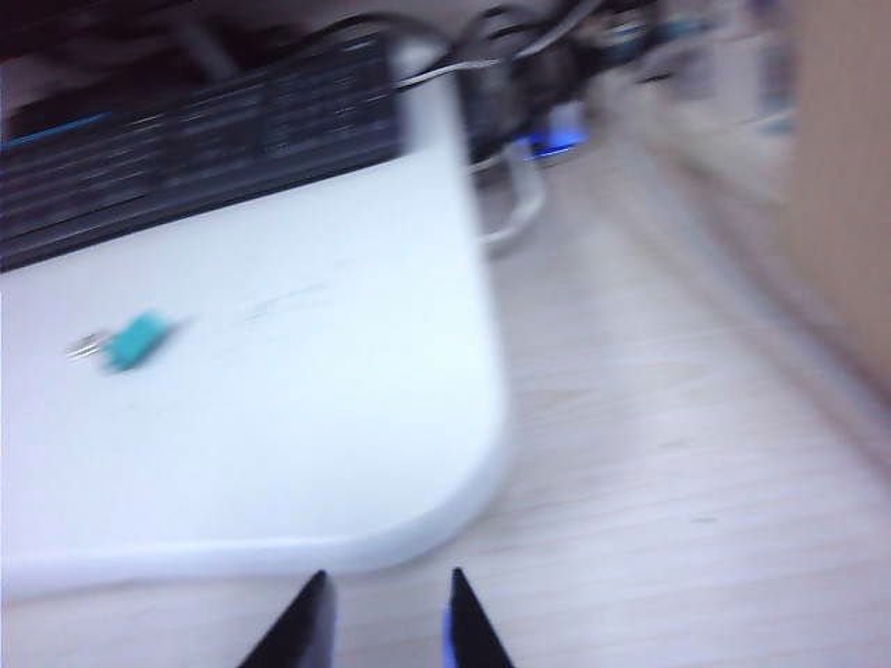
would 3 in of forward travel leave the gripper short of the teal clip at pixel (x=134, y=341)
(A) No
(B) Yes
B
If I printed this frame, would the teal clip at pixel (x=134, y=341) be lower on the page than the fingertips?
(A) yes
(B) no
B
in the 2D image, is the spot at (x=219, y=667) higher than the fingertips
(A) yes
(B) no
B
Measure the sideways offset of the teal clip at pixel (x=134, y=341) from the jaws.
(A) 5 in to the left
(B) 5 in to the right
A
